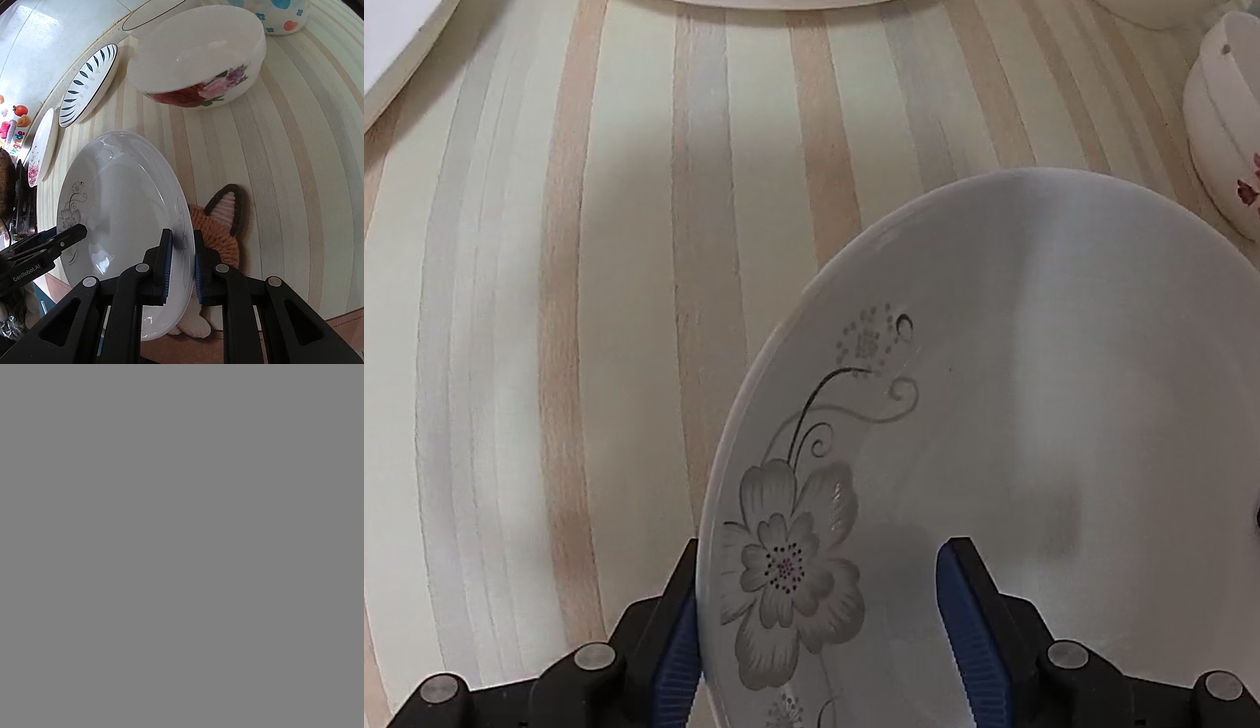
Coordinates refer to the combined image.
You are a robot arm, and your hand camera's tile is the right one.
The range from the camera to the striped cloth seen at (467, 380) is 12.4 cm.
Of point (805, 487) and point (740, 649), the lower depth value goes to point (740, 649).
Of the two, point (1117, 43) and point (844, 115), the one nearest the camera is point (844, 115).
In this image, the depth of point (625, 273) is roughly 13.5 cm.
The real-world distance between point (844, 115) and the striped cloth seen at (467, 380) is approximately 13.1 cm.
The z-distance from the camera to point (888, 467) is 12.6 cm.
From the lens, point (621, 670) is about 6.8 cm away.
The Euclidean distance from point (888, 467) to point (625, 273) measures 8.2 cm.
